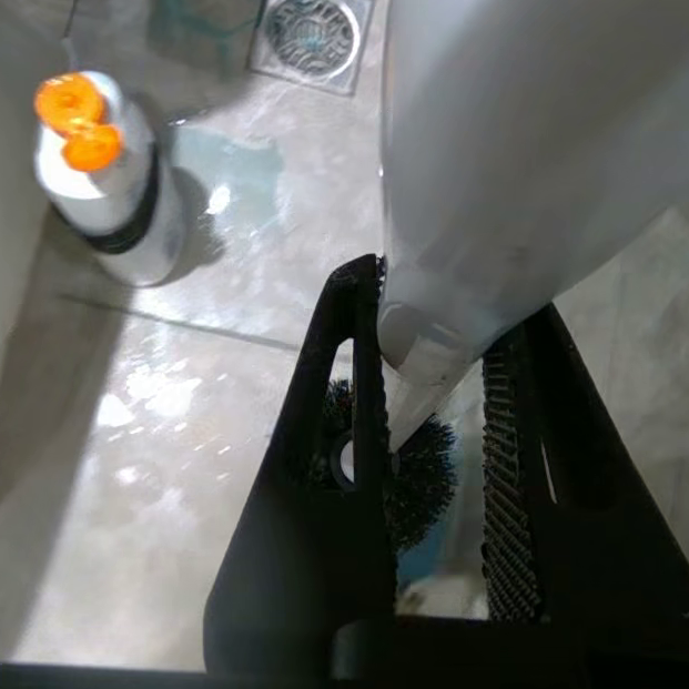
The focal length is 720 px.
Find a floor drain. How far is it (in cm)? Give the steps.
Location: (312, 32)
Endpoints: (259, 18), (364, 47)
Span in the image = √((364 - 259)² + (47 - 18)²) = 109 px
True span ≈ 10.1 cm
Distance from the camera = focal length · true span / span in the image = 720 · 10.1 / 109 = 66.7 cm
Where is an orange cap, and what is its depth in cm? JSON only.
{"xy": [93, 148], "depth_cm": 34.7}
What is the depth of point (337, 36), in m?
0.657
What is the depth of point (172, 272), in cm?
62.3
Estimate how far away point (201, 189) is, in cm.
63.7
